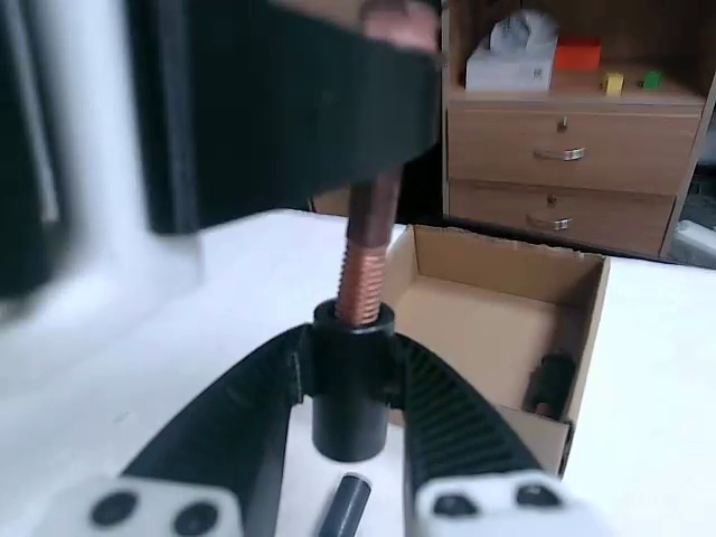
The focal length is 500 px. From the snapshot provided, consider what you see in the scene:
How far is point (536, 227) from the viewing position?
4.153ft

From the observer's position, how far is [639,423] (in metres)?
0.316

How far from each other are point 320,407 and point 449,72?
1.150 meters

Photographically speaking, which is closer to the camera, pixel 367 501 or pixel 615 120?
pixel 367 501

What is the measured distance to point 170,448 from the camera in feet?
0.270

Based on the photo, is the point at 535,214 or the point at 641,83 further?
the point at 535,214

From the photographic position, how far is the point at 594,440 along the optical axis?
0.310m

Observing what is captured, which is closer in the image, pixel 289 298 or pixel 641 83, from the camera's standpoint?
pixel 289 298

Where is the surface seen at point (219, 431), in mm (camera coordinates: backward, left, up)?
(-88, 26, -28)

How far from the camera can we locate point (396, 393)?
0.403 ft

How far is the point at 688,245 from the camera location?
1575 millimetres

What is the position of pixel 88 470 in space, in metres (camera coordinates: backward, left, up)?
(-0.332, 0.183, -0.132)

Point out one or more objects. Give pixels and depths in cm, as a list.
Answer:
- copper bolt (364, 269): 11.7 cm
- black sleeve (350, 392): 12.0 cm

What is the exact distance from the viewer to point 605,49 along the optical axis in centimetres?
124.2

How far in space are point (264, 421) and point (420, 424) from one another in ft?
0.094

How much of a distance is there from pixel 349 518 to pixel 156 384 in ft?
0.651

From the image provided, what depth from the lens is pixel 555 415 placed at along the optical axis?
0.312m

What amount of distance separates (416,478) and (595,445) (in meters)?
0.273
